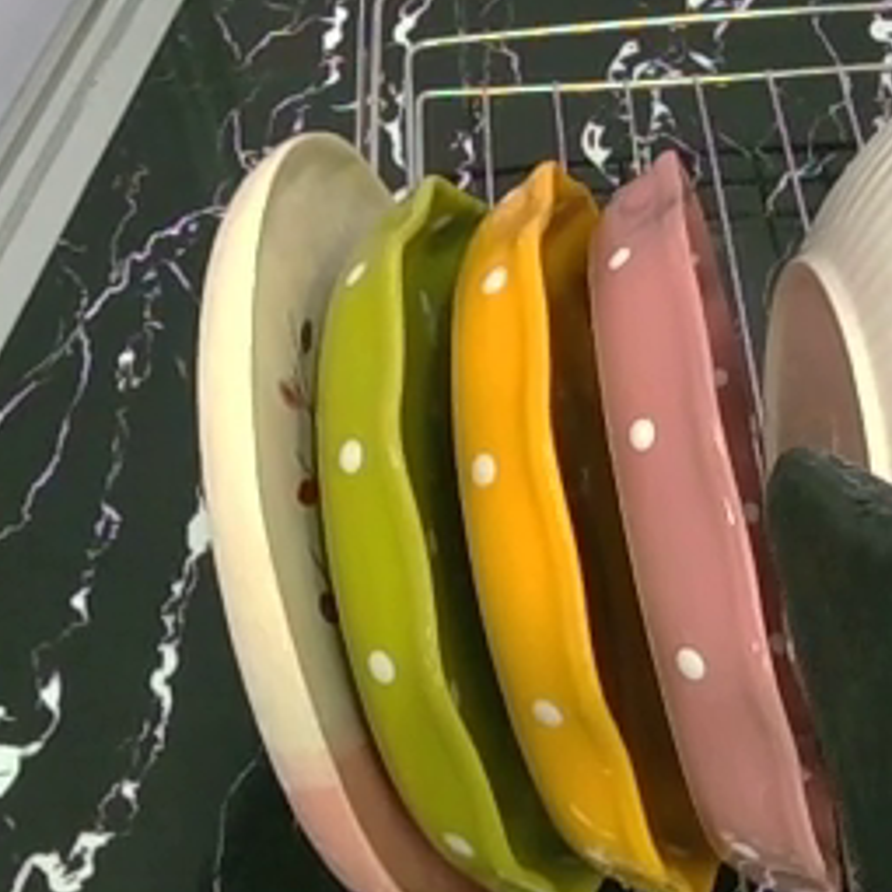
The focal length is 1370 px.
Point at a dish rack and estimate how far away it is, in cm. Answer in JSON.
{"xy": [592, 22], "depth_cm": 63.3}
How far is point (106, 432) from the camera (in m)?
0.525
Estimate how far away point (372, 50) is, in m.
0.619
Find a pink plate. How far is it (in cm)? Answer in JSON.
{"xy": [669, 355], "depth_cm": 28.8}
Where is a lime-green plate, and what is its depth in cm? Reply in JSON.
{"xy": [414, 641], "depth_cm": 27.9}
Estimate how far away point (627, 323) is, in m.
0.299
